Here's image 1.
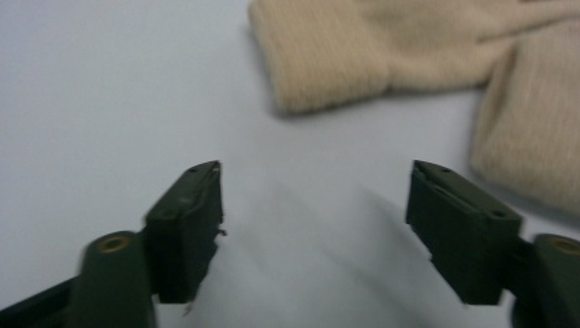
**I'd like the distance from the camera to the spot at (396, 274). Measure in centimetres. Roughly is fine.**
Roughly 11 cm.

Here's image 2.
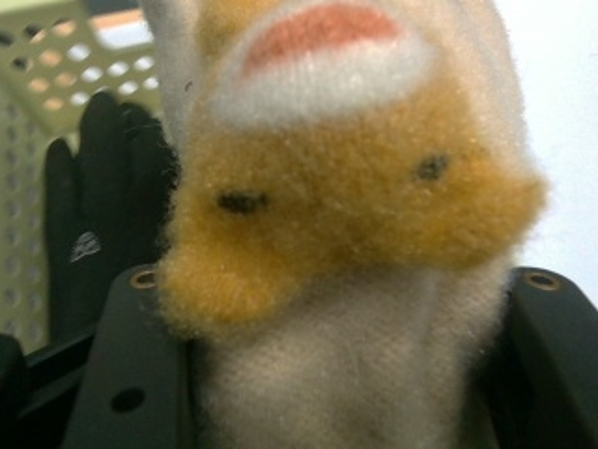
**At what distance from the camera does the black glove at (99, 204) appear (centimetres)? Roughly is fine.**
Around 21 cm.

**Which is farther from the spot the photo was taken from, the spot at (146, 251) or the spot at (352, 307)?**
The more distant is the spot at (146, 251).

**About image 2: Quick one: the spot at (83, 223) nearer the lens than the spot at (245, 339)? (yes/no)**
no

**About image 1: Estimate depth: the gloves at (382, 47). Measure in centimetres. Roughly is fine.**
About 14 cm.

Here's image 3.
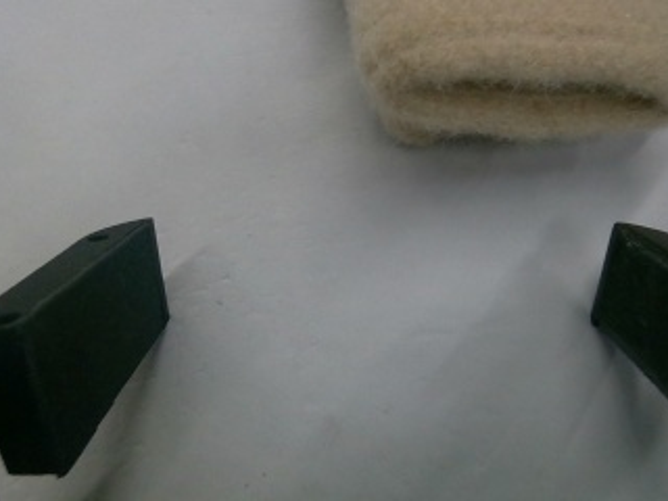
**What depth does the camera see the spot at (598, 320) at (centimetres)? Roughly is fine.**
Looks like 9 cm.

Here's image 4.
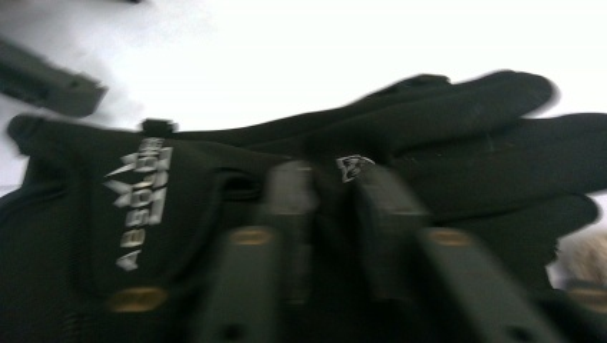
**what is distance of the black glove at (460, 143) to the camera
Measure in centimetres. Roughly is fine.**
Somewhere near 13 cm.

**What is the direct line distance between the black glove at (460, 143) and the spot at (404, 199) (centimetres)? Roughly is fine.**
Somewhere around 6 cm.

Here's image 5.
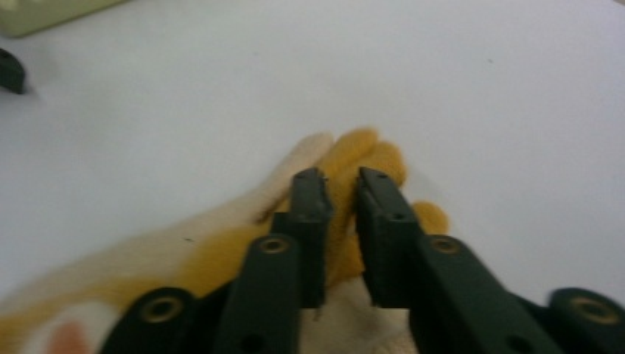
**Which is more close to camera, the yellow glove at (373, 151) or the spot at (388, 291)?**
The spot at (388, 291).

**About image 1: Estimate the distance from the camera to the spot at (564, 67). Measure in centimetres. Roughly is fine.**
It's about 12 cm away.

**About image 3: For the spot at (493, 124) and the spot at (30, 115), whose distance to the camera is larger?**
The spot at (30, 115) is deeper.

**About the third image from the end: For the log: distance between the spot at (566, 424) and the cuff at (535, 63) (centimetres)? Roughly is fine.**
It comes to 7 cm.

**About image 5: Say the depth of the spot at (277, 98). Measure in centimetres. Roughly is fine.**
The depth is 18 cm.

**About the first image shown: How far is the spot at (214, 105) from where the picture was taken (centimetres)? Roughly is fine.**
The spot at (214, 105) sits about 14 cm away.

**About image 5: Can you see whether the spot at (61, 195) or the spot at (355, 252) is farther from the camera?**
The spot at (61, 195) is more distant.

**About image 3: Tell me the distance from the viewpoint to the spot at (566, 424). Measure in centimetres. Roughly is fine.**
Around 9 cm.

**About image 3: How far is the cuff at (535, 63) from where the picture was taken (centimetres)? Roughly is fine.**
The depth is 8 cm.

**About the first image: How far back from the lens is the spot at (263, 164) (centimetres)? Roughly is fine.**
I'd say 13 cm.

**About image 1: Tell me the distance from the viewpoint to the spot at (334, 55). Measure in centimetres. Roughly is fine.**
Looks like 13 cm.

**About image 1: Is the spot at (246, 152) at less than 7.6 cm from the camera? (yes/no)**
no

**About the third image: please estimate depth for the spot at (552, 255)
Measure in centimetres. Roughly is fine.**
10 cm from the camera.

